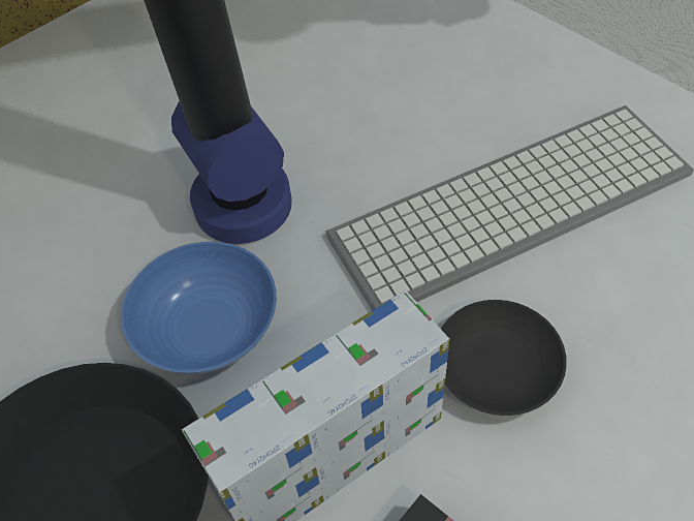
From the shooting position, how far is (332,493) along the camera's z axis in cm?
69.4

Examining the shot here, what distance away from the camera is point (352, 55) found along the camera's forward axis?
1068mm

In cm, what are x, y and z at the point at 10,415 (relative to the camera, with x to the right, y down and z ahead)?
(-32.3, 14.8, 73.2)

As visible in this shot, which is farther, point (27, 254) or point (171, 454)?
point (27, 254)

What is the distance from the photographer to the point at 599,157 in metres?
0.91

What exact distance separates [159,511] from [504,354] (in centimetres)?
36.9

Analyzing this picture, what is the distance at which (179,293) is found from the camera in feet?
2.73

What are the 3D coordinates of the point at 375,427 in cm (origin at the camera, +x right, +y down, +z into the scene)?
(2.5, 14.4, 64.5)

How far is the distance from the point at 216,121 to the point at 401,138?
29.5 centimetres

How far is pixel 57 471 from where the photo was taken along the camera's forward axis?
0.72 m

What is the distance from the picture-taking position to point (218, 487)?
54.8 cm

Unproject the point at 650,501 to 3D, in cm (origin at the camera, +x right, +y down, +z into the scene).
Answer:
(27.9, 22.1, 67.8)

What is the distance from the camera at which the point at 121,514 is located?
69.7cm

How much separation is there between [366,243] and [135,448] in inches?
12.75

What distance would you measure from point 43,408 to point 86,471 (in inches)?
3.08

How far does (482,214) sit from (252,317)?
289 millimetres

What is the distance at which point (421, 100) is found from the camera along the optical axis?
1.01 meters

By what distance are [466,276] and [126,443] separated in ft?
1.29

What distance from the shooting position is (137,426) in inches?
29.44
